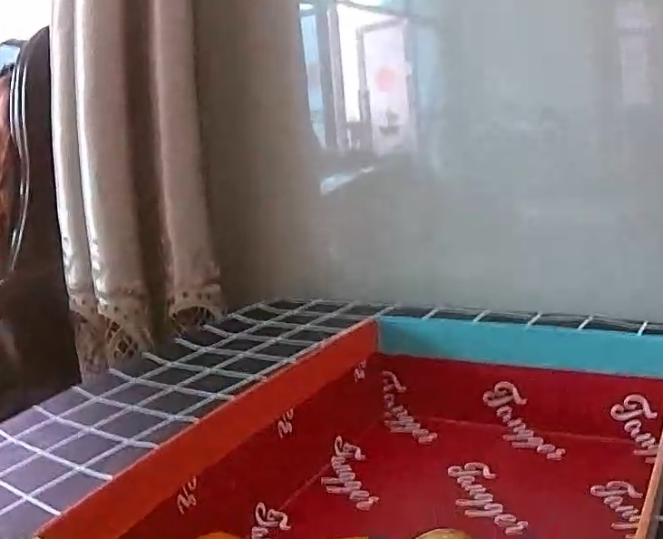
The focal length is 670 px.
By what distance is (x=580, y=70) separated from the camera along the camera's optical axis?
0.525 metres

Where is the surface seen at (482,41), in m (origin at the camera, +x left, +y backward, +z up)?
(-0.126, -0.572, 0.207)

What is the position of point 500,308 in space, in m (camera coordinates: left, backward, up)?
(-0.152, -0.601, -0.034)

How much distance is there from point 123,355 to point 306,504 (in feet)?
1.479

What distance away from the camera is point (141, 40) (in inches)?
27.01

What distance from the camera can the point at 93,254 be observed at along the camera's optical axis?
2.242ft

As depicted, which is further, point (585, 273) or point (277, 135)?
point (277, 135)

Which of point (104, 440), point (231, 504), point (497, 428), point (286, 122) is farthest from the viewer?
point (286, 122)

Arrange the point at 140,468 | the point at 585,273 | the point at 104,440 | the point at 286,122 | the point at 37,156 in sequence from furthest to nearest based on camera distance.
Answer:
the point at 37,156, the point at 286,122, the point at 585,273, the point at 104,440, the point at 140,468

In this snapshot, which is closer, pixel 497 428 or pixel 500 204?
pixel 497 428

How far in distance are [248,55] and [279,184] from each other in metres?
0.153

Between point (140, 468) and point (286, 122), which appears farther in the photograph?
point (286, 122)

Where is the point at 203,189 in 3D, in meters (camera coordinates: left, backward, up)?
(0.139, -0.726, 0.089)

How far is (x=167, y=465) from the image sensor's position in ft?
0.760

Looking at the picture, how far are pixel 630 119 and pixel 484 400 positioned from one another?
30.1 centimetres

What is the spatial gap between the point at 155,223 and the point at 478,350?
46.7cm

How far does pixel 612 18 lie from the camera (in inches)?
19.73

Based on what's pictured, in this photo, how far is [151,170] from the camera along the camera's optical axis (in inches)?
27.79

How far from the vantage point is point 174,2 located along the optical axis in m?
0.675

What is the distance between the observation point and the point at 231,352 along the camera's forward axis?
0.539 meters

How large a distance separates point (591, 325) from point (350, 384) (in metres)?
0.251

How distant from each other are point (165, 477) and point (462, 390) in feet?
0.569

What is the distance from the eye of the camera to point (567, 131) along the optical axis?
0.540m
